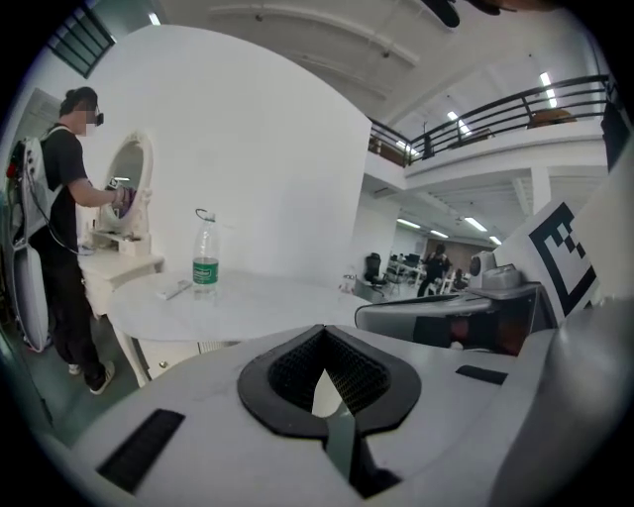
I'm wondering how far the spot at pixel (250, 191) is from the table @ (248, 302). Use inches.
23.6 inches
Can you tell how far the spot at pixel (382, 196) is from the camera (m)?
3.539 meters
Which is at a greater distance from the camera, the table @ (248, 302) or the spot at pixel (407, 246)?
the spot at pixel (407, 246)
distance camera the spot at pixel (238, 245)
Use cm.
79.7 centimeters
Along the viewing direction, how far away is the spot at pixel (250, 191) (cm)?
76.7 centimeters
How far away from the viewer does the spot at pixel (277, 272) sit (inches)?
34.9 inches
